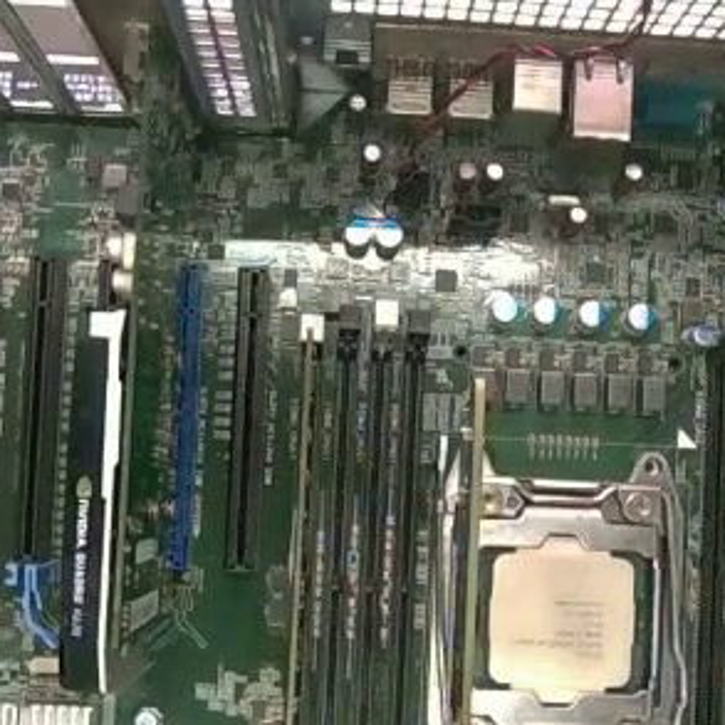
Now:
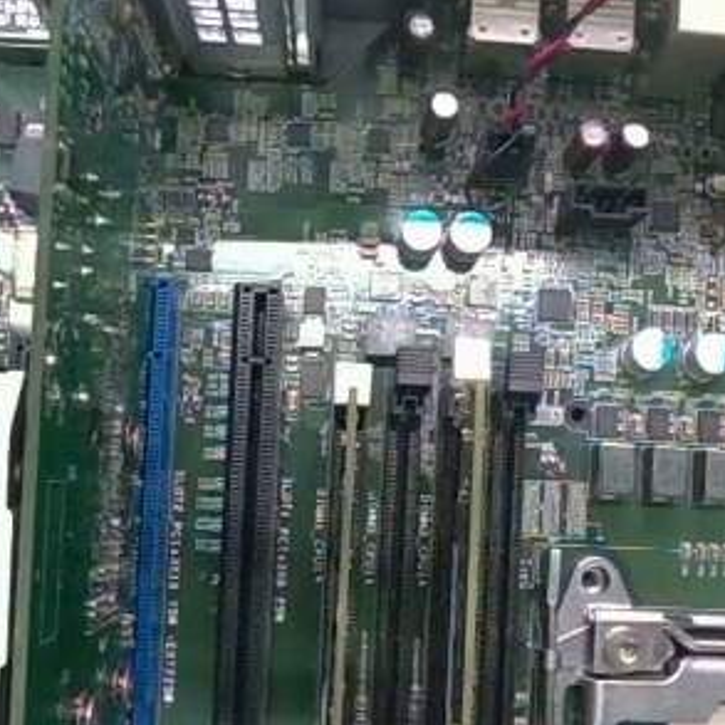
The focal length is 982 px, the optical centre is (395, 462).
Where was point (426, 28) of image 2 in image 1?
[361, 104]
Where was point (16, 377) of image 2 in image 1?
[120, 314]
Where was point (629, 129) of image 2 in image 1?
[491, 168]
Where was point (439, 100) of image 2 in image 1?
[368, 149]
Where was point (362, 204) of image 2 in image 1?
[321, 215]
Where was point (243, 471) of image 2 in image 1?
[245, 387]
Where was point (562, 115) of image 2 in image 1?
[452, 156]
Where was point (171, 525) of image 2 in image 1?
[198, 423]
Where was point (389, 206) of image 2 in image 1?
[338, 217]
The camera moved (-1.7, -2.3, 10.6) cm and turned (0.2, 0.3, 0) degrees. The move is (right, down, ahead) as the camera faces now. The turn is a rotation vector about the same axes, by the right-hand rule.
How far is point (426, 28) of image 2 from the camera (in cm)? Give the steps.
Same point in image 1: (361, 104)
Lens distortion: small
Without the rotation = (361, 104) rotated by (-0.2, -0.3, 0) degrees = (356, 108)
Parallax in y = 108 − 28 = 80 px
Pixels from centre = 108 − 462 = -354 px
Depth = (focal length × move down − pixels from centre × move ahead) / parallax = (982 × (-2.3) − (-354) × 10.6) / 80 = (-2258.6 − (-3752.4)) / 80 = 1493.8 / 80 = 18.7 cm
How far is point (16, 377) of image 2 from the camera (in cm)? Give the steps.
Same point in image 1: (120, 314)
Lens distortion: small
Without the rotation = (120, 314) rotated by (-0.2, -0.3, 0) degrees = (115, 317)
Parallax in x = 115 − 16 = 99 px
Pixels from centre = 115 − 395 = -280 px
Depth = (focal length × move right − pixels from centre × move ahead) / parallax = (982 × (-1.7) − (-280) × 10.6) / 99 = (-1669.4 − (-2968)) / 99 = 1298.6 / 99 = 13.1 cm
